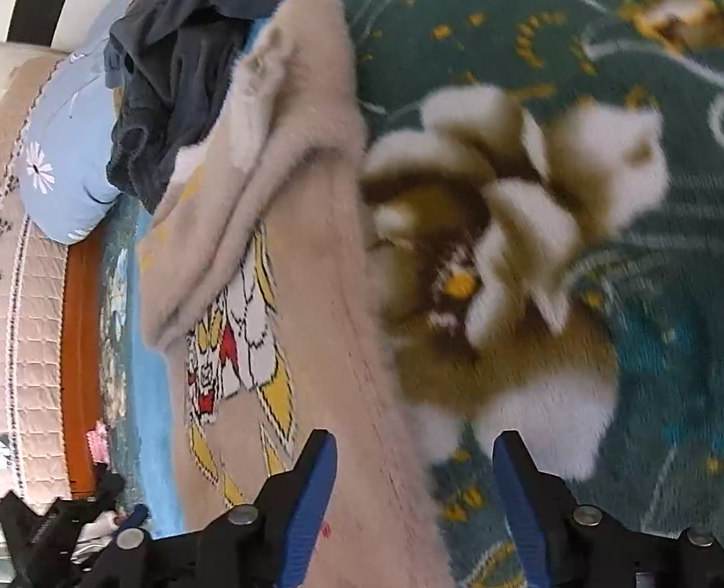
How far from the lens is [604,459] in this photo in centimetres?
9.4

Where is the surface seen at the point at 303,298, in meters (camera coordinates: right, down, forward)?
(-0.027, 0.002, 0.181)

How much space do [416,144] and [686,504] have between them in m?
0.171

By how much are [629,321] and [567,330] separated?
0.79 inches

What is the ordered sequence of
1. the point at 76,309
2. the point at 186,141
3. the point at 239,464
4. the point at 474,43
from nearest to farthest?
the point at 474,43, the point at 239,464, the point at 186,141, the point at 76,309

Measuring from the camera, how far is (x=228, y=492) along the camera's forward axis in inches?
9.92

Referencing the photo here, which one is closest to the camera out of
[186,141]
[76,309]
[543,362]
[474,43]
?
[543,362]

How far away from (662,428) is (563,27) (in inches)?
5.86

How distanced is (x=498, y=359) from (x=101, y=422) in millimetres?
1130

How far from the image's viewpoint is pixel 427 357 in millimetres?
148

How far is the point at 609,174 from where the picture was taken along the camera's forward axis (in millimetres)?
104

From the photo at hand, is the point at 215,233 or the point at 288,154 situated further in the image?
the point at 215,233

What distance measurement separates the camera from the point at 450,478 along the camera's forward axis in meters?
0.135

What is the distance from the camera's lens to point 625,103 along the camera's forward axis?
99mm

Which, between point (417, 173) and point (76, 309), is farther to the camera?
point (76, 309)

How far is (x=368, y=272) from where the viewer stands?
0.568ft

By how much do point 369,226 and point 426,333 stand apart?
58 mm

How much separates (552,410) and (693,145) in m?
0.096

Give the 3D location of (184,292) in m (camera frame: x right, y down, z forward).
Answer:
(-0.141, -0.004, 0.293)

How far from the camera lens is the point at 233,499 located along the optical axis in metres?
0.247

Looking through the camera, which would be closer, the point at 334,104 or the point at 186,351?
the point at 334,104

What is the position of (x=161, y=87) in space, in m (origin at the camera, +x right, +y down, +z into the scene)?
(-0.230, -0.234, 0.363)

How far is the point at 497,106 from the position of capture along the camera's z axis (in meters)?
0.137
